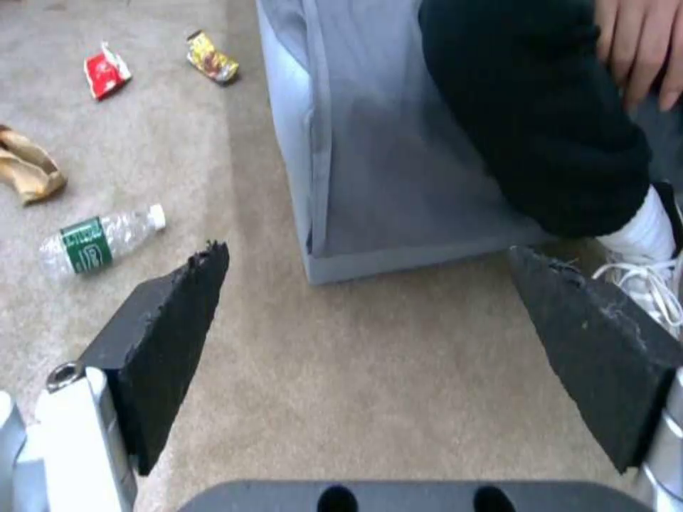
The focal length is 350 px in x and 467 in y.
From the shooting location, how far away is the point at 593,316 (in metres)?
0.089

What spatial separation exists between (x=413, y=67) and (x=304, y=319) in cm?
32.6

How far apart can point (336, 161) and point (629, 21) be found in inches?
11.20

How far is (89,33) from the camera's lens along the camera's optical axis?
1.093 metres

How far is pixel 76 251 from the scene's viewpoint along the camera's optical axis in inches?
21.52

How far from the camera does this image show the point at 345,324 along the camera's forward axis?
1.832ft

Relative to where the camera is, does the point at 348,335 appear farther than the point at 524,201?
Yes

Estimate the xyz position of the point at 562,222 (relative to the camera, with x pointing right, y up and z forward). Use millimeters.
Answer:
(262, 30, 408)

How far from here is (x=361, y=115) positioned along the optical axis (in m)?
0.356

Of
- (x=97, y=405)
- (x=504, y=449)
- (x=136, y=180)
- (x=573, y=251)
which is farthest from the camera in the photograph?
(x=136, y=180)

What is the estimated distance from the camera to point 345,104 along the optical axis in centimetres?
34.8

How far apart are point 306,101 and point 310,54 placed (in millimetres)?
40

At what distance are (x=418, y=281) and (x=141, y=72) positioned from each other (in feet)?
2.936

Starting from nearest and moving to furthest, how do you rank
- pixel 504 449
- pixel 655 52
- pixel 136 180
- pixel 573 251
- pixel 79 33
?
pixel 655 52
pixel 504 449
pixel 573 251
pixel 136 180
pixel 79 33

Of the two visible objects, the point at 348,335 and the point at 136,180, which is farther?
the point at 136,180

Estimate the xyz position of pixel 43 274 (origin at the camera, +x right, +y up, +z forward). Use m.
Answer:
(-0.508, -0.023, 0.586)

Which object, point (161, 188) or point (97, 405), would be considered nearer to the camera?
point (97, 405)

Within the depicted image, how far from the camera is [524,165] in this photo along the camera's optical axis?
13.81 inches

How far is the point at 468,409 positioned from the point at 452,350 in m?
0.073

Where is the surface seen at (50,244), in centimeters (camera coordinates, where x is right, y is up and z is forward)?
(-45.3, 1.4, 53.3)

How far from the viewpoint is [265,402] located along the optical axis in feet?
1.593

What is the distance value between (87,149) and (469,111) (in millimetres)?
826

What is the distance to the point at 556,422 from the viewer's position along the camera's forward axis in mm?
483
